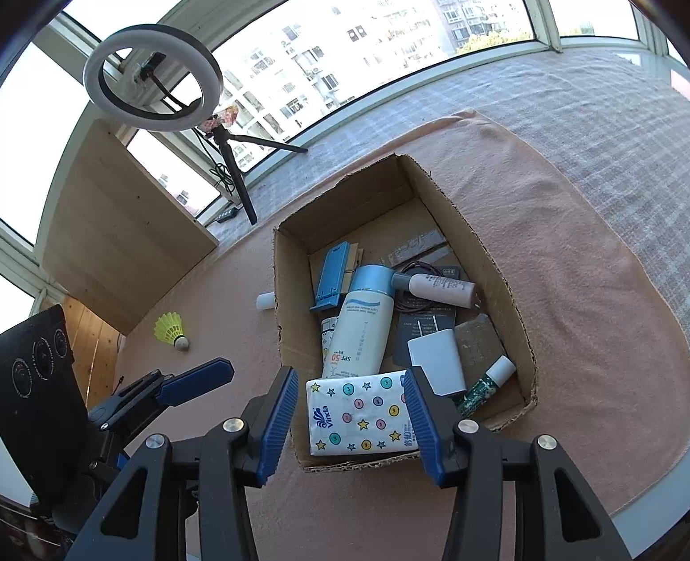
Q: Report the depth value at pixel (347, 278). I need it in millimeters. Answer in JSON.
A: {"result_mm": 273}
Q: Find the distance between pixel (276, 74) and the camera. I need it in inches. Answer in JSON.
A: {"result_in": 17.5}
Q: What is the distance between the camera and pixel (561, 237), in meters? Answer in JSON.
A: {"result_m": 0.195}
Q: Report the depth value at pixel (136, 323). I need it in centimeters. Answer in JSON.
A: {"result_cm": 65.5}
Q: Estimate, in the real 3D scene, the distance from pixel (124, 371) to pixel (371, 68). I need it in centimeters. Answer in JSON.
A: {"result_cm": 101.3}
